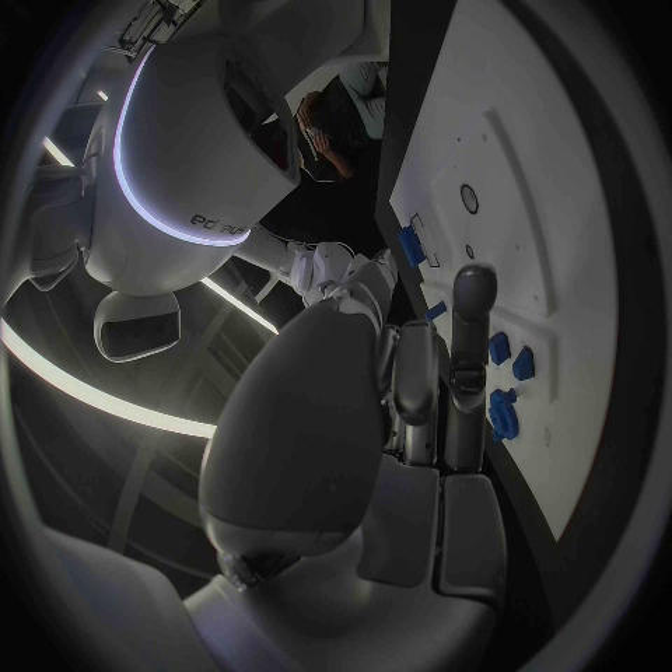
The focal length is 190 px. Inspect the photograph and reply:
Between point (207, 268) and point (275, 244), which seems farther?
point (275, 244)

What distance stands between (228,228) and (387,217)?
0.444 metres

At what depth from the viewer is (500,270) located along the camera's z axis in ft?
0.388

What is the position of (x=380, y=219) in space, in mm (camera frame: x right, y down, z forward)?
(148, -340, 621)

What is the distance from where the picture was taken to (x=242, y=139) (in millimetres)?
129

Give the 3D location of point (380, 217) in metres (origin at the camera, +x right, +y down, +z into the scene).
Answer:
(0.146, -0.338, 0.609)

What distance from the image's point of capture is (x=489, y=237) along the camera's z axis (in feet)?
0.379

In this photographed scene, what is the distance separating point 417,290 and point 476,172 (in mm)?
459

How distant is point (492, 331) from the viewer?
0.168 m

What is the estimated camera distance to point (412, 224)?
0.267 metres

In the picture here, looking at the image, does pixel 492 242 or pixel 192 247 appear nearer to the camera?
pixel 492 242

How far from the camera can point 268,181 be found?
198 mm

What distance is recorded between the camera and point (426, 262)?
0.335m

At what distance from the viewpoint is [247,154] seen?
145 mm

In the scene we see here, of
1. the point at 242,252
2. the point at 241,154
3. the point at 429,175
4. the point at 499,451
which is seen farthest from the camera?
the point at 242,252

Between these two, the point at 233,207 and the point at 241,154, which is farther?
the point at 233,207

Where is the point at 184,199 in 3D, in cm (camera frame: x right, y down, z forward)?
(-16.4, -11.8, 14.2)

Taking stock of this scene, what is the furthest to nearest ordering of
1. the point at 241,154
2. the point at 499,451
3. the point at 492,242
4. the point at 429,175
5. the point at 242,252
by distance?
the point at 242,252 > the point at 499,451 > the point at 429,175 > the point at 241,154 > the point at 492,242

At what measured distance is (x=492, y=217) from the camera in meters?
0.102

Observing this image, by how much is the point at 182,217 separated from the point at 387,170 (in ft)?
1.142

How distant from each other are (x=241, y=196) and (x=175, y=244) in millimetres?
100

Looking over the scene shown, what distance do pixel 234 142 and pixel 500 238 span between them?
0.778 feet

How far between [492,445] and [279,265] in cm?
67.9
